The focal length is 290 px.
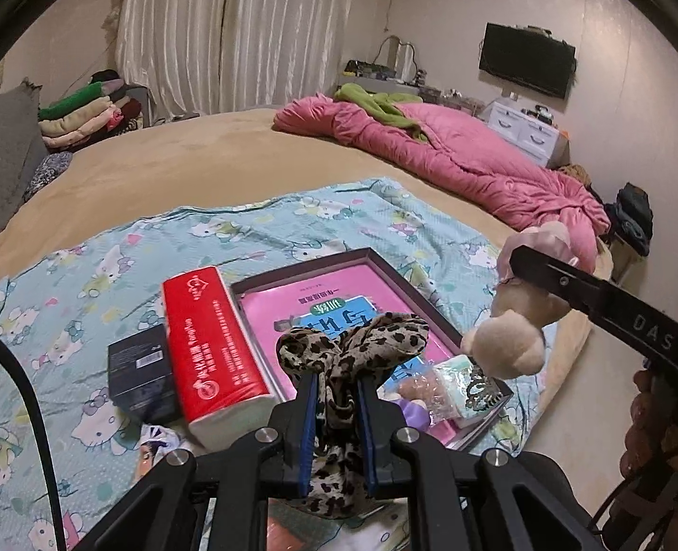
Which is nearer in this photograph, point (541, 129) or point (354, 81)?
point (541, 129)

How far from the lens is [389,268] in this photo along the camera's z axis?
42.9 cm

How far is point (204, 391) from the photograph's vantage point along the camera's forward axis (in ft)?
0.628

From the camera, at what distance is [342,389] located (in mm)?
109

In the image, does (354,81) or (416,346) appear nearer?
(416,346)

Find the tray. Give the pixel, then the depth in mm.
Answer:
[439,321], 365 mm

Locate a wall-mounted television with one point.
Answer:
(527, 67)

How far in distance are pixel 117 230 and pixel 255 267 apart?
0.341 metres

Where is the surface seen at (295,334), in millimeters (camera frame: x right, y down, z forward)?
(-21, 28, 139)

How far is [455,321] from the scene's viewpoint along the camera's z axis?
38.9 cm

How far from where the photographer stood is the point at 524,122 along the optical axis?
151.6cm

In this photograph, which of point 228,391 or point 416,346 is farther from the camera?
point 228,391

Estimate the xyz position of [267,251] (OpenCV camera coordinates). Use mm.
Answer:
(-120, -41, 479)

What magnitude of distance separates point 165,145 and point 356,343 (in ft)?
3.988

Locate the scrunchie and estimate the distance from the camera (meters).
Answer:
(351, 347), 0.124 meters

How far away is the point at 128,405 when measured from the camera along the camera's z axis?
20.4 cm

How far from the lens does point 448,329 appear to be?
0.353 m

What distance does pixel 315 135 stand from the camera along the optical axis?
1072mm

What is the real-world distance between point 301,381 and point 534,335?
12.5cm

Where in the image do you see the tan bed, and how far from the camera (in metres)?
[190,162], 0.780 metres

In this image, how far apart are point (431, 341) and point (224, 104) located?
9.371ft

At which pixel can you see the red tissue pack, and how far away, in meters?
[213,347], 0.225 meters
